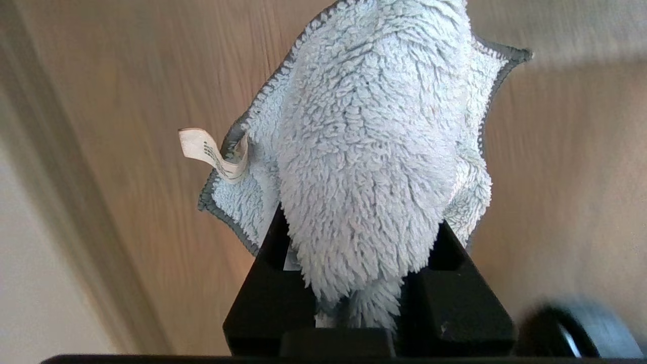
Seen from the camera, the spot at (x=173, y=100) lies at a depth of 348 millimeters.
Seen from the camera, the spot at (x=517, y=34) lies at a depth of 335 millimeters.
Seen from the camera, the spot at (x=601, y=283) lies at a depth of 504 millimeters.
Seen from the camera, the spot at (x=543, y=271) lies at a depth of 487 millimeters.
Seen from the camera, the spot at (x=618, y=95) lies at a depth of 379 millimeters.
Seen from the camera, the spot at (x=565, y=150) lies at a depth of 405 millimeters.
